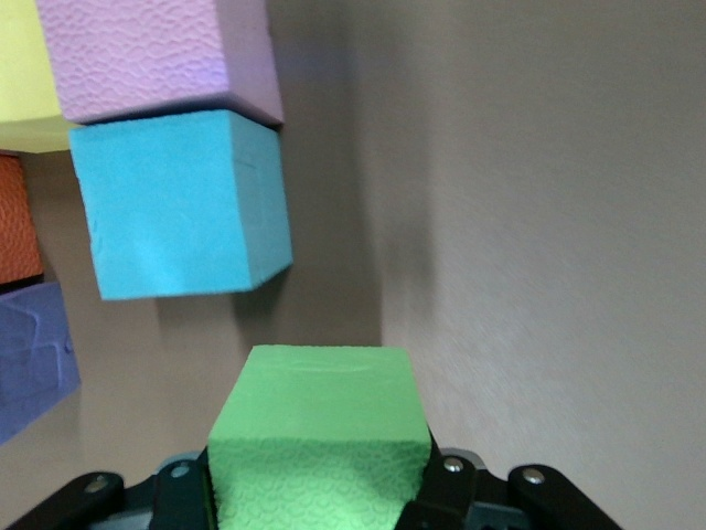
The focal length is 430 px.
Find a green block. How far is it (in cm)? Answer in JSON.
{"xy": [320, 444], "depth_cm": 11.4}
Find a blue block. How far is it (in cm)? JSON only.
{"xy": [182, 190], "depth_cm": 14.4}
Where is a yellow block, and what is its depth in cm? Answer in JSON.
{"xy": [33, 126], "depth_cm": 15.4}
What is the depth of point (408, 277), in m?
0.20
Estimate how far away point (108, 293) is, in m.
0.15
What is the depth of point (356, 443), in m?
0.11
